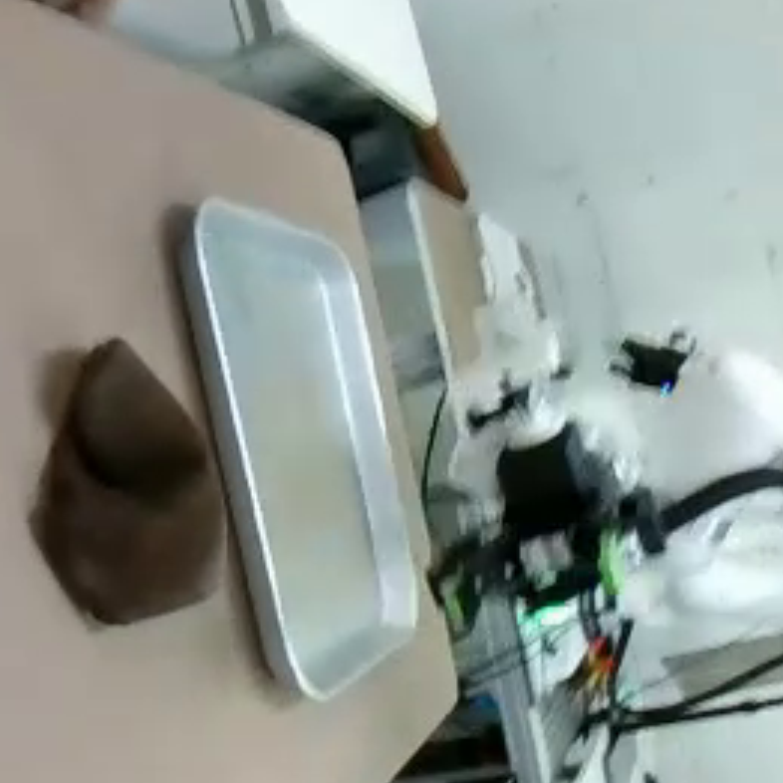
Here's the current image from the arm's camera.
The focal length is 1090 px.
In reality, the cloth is 9.7 cm wide.
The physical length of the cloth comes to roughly 14.6 cm.
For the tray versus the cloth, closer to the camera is the cloth.
